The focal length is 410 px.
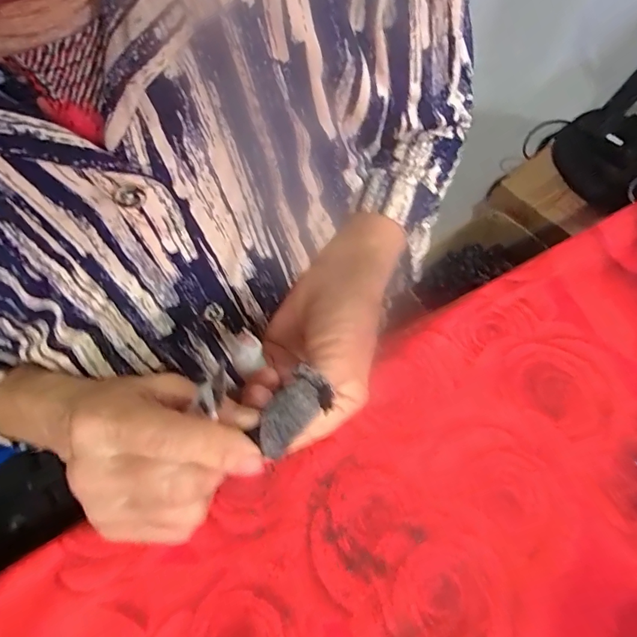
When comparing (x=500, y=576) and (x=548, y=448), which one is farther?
(x=548, y=448)

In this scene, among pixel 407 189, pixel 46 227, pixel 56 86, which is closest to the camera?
pixel 56 86

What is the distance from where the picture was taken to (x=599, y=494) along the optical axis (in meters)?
0.254

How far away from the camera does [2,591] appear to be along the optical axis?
0.232m

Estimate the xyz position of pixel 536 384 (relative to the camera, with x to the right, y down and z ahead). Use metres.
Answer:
(0.148, 0.045, 0.282)

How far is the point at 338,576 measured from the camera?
0.775ft

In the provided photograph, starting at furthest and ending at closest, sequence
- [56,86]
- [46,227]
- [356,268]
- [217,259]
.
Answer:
1. [356,268]
2. [217,259]
3. [46,227]
4. [56,86]

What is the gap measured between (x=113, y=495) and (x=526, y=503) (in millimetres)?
229

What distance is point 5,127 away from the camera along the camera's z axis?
139mm

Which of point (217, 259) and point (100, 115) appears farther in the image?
point (217, 259)

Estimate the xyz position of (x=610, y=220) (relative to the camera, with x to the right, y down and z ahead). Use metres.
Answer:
(0.235, -0.079, 0.335)

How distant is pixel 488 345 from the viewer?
0.965 ft

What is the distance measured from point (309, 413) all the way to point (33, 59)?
0.178 meters

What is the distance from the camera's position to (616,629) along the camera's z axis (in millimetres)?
222

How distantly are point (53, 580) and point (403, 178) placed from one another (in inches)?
12.80

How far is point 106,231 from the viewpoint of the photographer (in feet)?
0.615

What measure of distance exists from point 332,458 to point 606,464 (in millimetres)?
173

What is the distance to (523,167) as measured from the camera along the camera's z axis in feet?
2.503

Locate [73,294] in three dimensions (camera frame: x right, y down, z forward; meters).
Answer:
(-0.121, -0.012, 0.205)

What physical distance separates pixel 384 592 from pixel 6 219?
26.4 cm

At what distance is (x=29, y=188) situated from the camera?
165mm

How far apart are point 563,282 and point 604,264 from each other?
0.037 metres

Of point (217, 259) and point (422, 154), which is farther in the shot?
point (422, 154)
